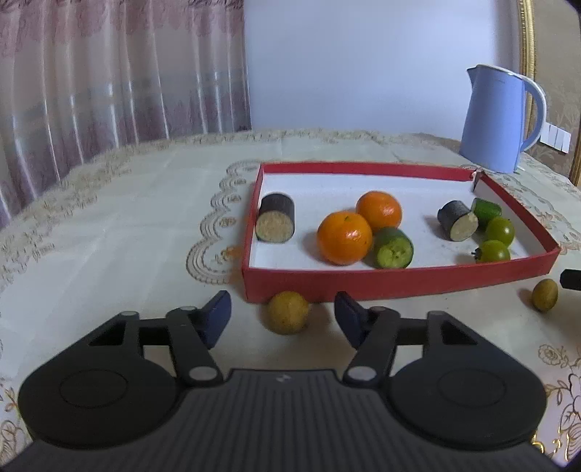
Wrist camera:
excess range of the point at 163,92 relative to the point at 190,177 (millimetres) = 404
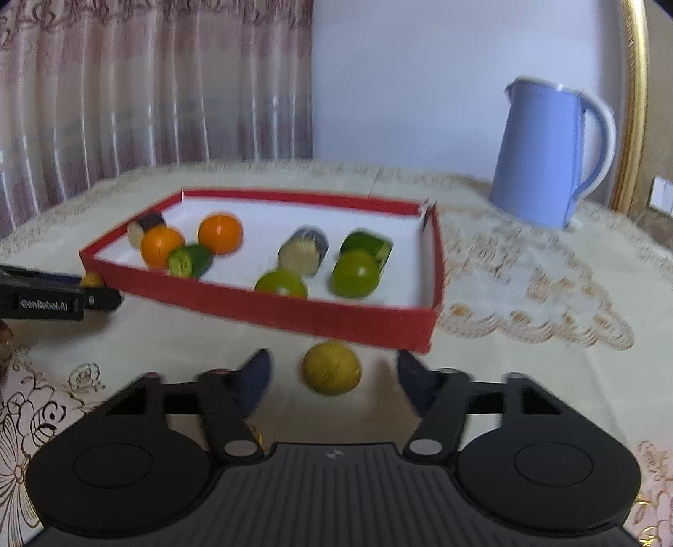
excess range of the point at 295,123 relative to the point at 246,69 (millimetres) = 304
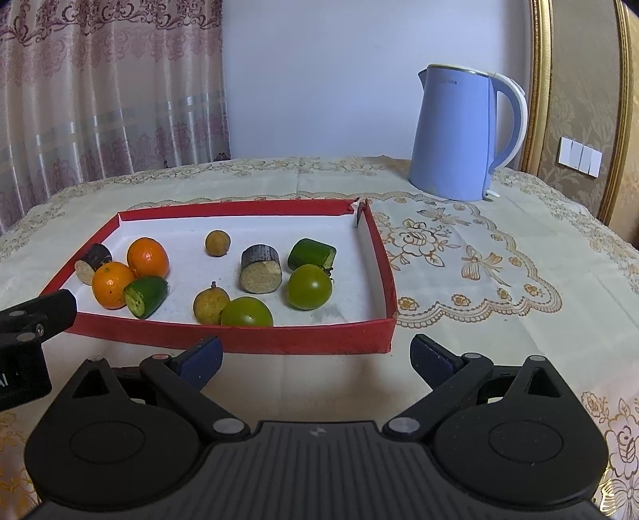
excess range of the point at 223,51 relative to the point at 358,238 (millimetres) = 702
